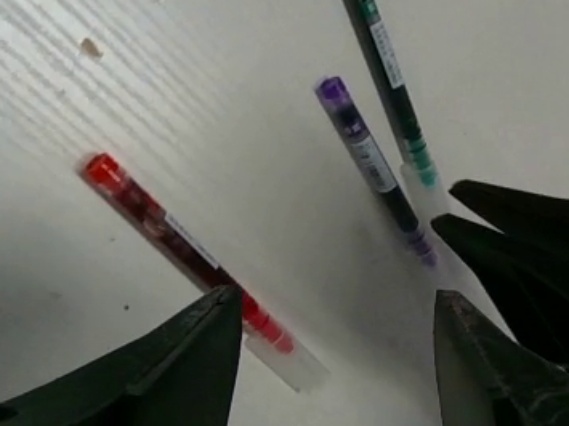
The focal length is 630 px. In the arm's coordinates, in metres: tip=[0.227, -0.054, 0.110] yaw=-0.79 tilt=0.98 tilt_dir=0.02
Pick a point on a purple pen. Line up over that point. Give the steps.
Purple pen: at (332, 93)
Going straight down, the gripper lands at: (148, 235)
Error right in the picture ~ 0.082 m
Error up in the picture ~ 0.046 m
Picture right, in the arm's axes = (cos(yaw), sin(yaw)) = (cos(-0.79), sin(-0.79)) = (0.704, -0.710)
Picture up, in the arm's axes = (-sin(yaw), cos(yaw)) = (0.710, 0.704)
Move = error right * picture right + error up * picture up = 0.082 * (0.704, -0.710) + 0.046 * (0.710, 0.704) = (0.090, -0.026) m
Target = tip + move = (0.227, -0.054) + (0.090, -0.026) = (0.317, -0.080) m
Length of the move = sqrt(0.090**2 + (-0.026)**2) = 0.094 m
Lined up already (within 0.02 m)? 0.094 >= 0.02, so no
